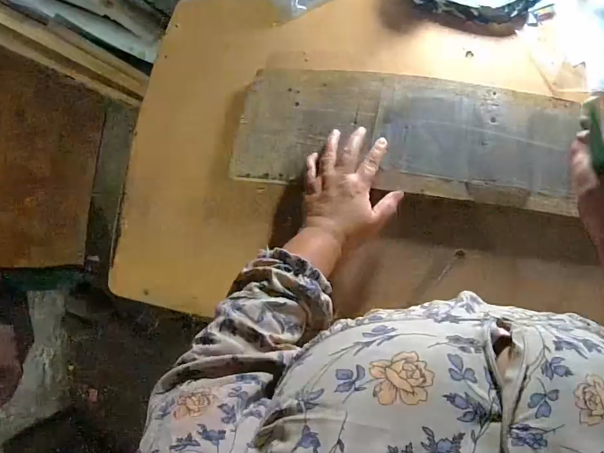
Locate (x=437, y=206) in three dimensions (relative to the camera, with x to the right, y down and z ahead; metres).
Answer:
(0.162, -0.025, 0.464)

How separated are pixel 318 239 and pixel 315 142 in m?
0.149

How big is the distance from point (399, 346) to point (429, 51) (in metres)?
0.447

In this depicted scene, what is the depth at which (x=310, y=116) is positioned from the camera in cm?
51.8

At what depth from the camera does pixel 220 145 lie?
575mm

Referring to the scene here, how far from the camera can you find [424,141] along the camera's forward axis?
0.472 m

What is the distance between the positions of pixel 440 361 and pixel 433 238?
10.95 inches

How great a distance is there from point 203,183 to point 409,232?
29.3cm

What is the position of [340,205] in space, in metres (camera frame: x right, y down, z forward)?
(0.041, -0.022, 0.439)

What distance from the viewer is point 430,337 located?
232 millimetres

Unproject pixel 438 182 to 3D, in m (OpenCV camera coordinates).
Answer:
(0.160, -0.053, 0.457)

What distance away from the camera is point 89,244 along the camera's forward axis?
196.1 centimetres

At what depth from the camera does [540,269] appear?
1.358 feet

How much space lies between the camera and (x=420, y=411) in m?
0.187

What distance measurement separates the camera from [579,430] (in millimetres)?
157

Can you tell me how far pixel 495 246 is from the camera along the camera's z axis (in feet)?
1.428
